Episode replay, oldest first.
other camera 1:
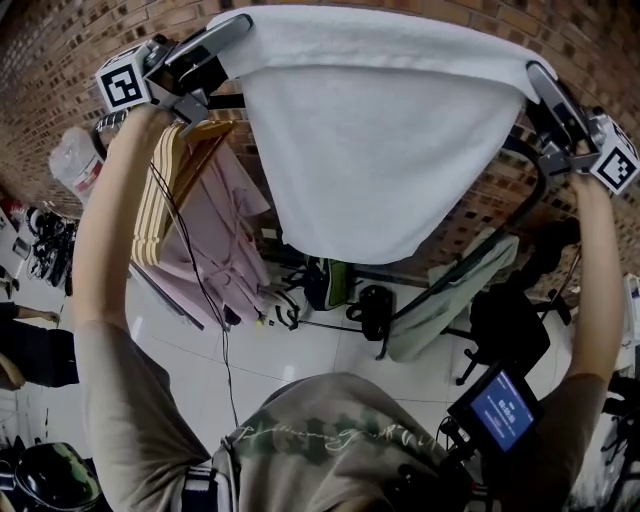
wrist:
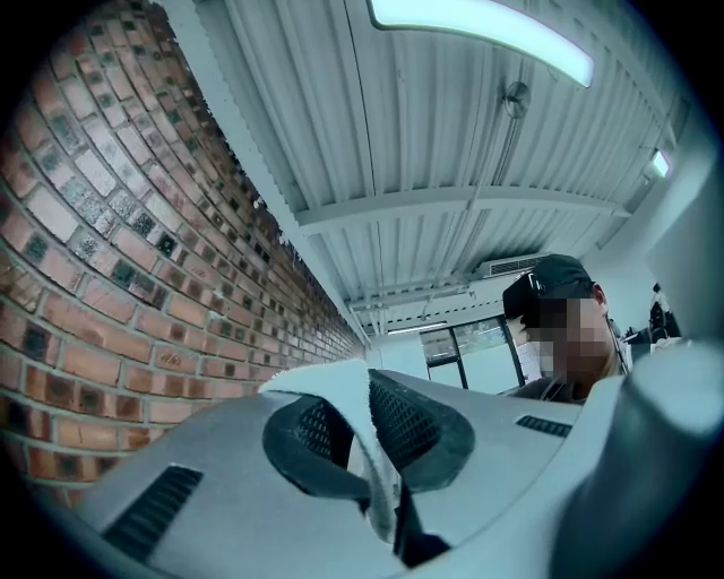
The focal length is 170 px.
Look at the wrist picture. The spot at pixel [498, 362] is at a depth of 344 centimeters.
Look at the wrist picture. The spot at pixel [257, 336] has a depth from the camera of 56 centimeters.
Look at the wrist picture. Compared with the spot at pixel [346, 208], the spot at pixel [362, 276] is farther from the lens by 98 centimeters.
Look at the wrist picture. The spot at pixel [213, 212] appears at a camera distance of 41 centimeters.
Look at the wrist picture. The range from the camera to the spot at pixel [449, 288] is 221 centimeters.
